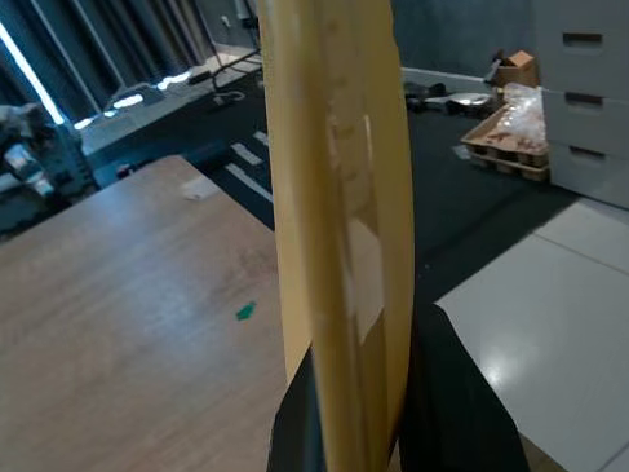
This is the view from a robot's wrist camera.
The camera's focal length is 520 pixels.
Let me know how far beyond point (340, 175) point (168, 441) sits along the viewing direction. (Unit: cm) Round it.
18 cm

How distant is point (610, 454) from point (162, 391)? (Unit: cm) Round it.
89 cm

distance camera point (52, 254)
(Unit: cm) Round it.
50 cm

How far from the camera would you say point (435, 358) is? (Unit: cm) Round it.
8 cm

